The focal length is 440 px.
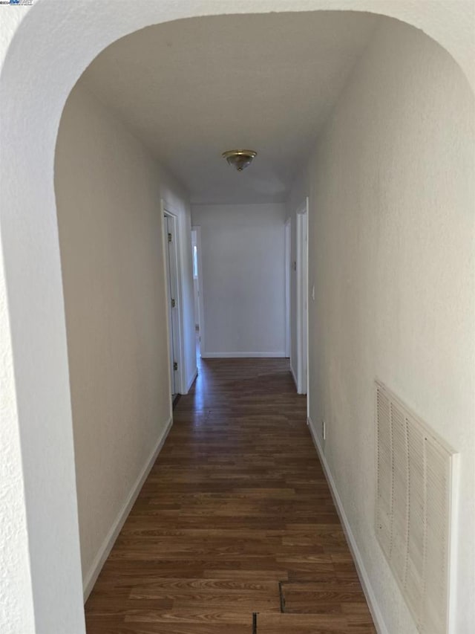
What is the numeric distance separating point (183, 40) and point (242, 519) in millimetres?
2343

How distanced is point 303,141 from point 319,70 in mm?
1156

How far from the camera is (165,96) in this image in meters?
2.23

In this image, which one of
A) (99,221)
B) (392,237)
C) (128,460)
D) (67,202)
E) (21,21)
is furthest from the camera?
(128,460)

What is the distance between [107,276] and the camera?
90.4 inches

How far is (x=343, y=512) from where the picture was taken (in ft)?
7.84

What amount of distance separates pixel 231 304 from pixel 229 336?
479mm

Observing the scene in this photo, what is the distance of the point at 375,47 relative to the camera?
63.7 inches

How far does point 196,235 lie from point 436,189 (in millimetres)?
5487

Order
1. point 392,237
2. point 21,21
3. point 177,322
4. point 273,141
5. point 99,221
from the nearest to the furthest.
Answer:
point 21,21 < point 392,237 < point 99,221 < point 273,141 < point 177,322

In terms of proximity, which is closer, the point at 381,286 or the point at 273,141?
the point at 381,286

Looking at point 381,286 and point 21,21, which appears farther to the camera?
point 381,286

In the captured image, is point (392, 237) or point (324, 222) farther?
point (324, 222)

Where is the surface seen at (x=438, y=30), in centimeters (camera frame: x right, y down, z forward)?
(37, -53, 82)

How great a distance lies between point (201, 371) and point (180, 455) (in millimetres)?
2589

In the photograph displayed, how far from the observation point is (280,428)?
3824mm

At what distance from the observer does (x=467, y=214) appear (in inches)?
36.9

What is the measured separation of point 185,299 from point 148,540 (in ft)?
9.91

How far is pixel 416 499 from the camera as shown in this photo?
4.12ft

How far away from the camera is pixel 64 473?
0.93m

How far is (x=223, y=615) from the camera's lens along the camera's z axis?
1821 mm

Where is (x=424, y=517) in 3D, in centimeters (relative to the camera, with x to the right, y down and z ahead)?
(51, 54, 120)

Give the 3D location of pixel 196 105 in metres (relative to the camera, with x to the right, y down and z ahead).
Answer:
(-0.22, -1.13, 2.36)
